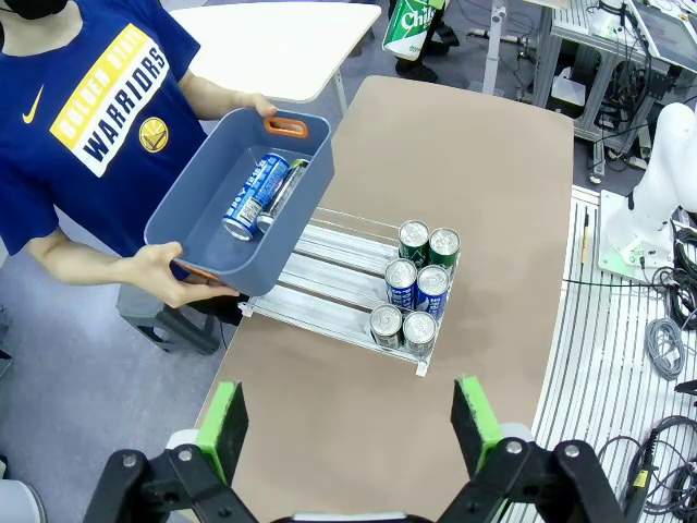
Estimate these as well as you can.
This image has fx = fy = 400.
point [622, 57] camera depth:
1.273 m
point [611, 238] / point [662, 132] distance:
0.350 m
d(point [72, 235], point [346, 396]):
2.394 m
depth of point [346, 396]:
0.685 m
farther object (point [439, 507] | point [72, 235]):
point [72, 235]
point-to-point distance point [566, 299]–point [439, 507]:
0.552 m
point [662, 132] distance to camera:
0.561 m
